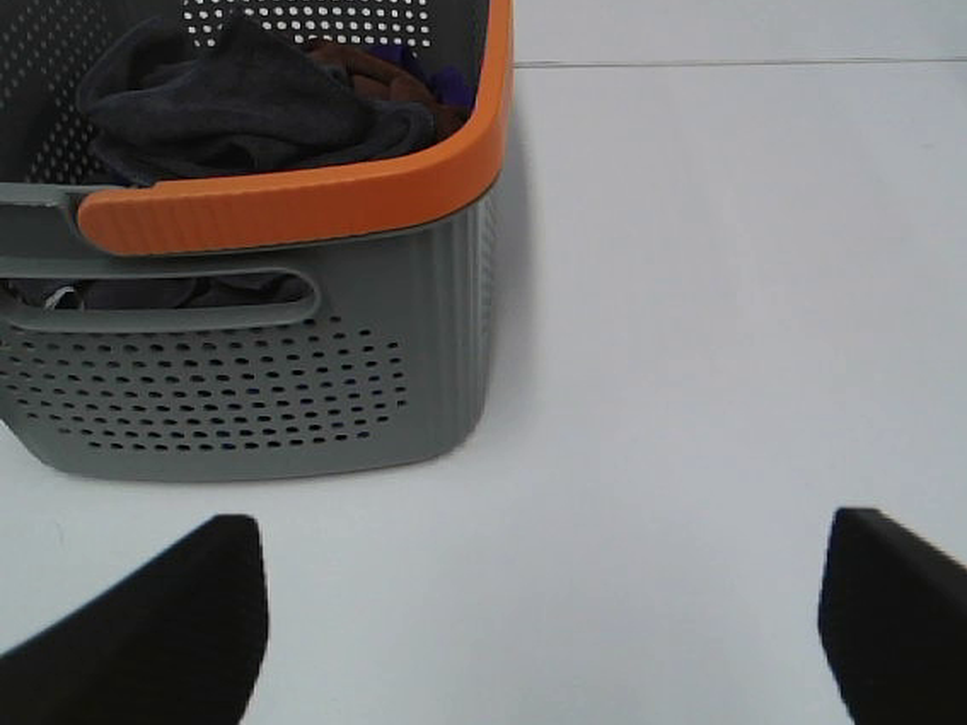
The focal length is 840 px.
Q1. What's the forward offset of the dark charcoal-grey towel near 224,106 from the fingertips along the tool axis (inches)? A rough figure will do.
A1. ~14 inches

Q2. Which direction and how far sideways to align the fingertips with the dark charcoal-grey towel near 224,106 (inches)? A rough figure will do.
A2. left 6 inches

